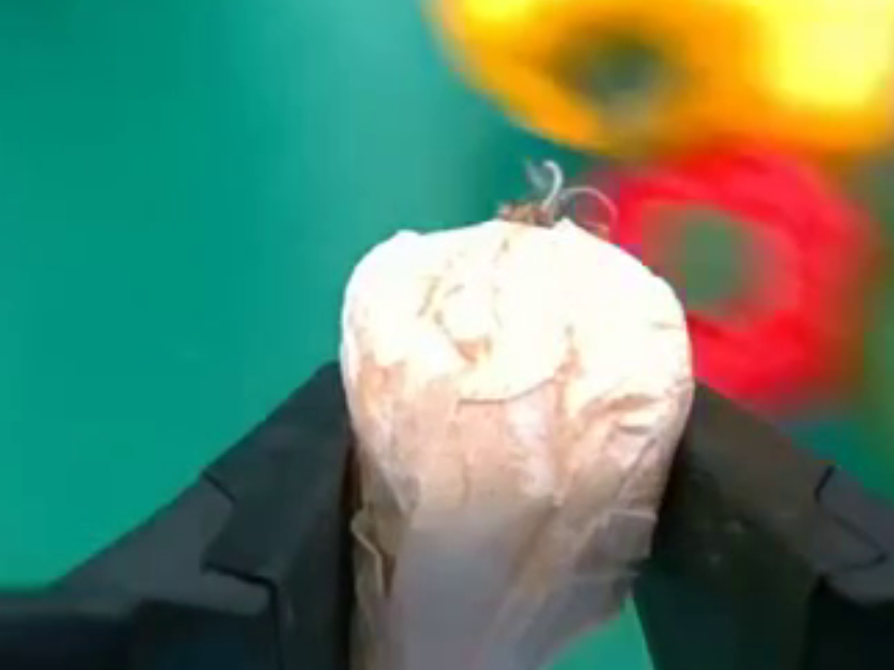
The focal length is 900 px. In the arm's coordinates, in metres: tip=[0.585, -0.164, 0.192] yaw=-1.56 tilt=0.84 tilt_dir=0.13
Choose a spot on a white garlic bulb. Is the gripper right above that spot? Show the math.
White garlic bulb: at (507, 422)
Going straight down, the gripper lands at: (463, 404)
Error right in the picture ~ 0.005 m
Error up in the picture ~ -0.010 m
Picture right, in the arm's axes = (cos(yaw), sin(yaw)) = (cos(-1.56), sin(-1.56)) = (0.011, -1.000)
Picture up, in the arm's axes = (-sin(yaw), cos(yaw)) = (1.000, 0.011)
Move = error right * picture right + error up * picture up = 0.005 * (0.011, -1.000) + (-0.010) * (1.000, 0.011) = (-0.010, -0.005) m
Goal = tip + move = (0.585, -0.164) + (-0.010, -0.005) = (0.575, -0.169) m
Length of the move = sqrt((-0.010)**2 + (-0.005)**2) = 0.011 m
Lined up (within 0.02 m)? 0.011 < 0.02, so yes
